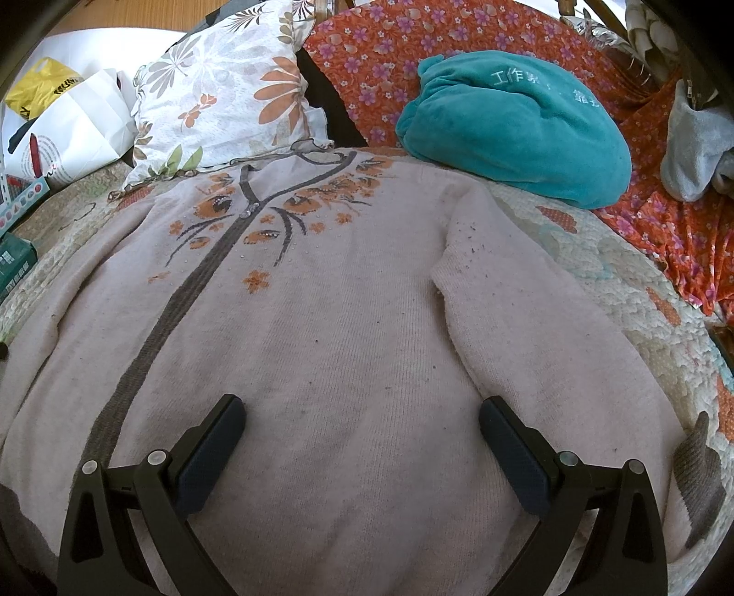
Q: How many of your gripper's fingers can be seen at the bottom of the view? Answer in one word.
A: Two
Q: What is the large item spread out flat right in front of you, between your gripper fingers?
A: It is a long-sleeved knit garment with a flower design near the neckline.
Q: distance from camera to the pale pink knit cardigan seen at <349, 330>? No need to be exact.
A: 0.13 m
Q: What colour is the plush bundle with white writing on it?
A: Teal
